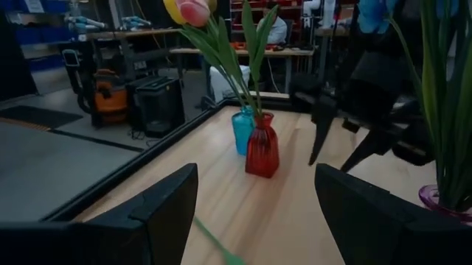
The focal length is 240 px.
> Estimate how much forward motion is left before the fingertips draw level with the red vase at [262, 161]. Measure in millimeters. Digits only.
287
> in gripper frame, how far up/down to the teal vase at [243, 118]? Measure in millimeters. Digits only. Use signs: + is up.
-77
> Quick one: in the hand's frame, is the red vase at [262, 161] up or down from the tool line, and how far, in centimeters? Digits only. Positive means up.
-13.5
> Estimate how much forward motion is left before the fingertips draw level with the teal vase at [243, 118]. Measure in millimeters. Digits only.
367
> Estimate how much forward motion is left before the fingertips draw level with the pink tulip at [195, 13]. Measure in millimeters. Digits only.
244
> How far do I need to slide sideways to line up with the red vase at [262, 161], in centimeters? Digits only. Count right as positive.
3.4
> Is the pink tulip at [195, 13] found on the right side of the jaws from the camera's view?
no
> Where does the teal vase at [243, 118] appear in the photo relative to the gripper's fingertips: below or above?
above
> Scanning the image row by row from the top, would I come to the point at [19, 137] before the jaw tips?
yes
